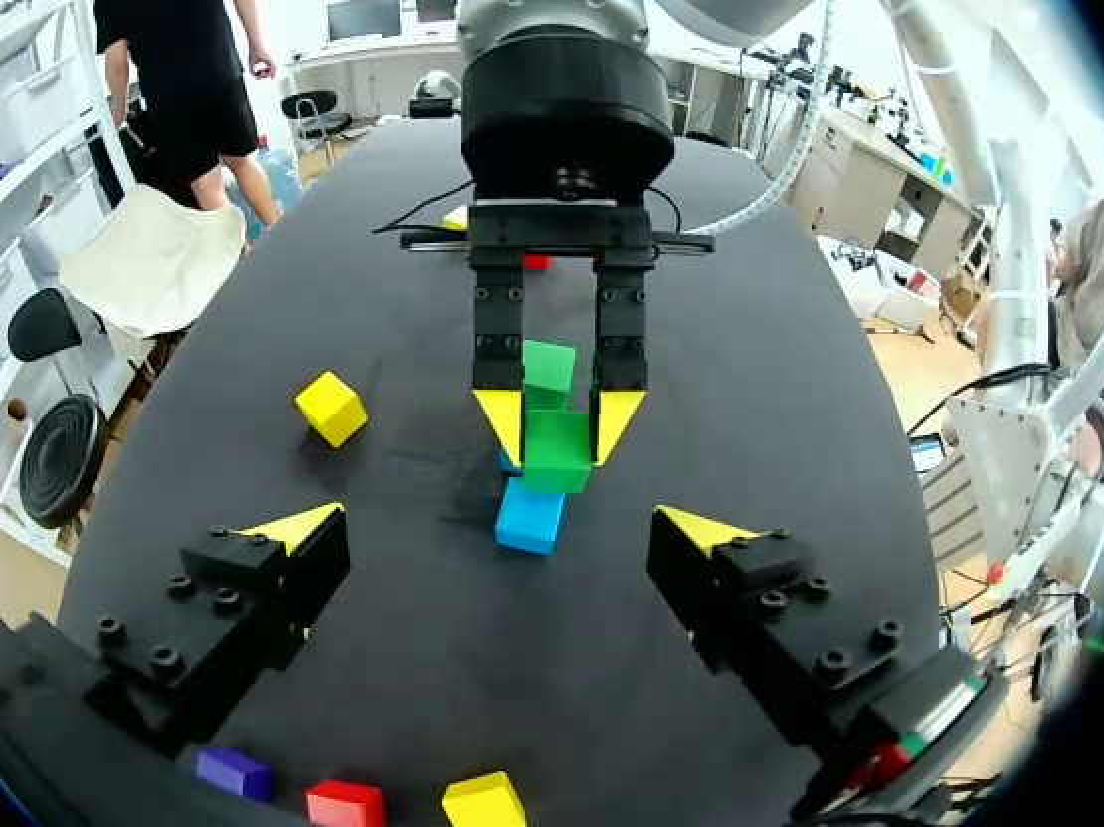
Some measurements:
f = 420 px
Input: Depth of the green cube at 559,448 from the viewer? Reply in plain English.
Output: It's about 0.188 metres away.
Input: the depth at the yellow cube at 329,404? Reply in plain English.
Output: I'd say 0.247 metres.
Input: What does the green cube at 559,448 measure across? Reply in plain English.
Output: About 0.029 metres.
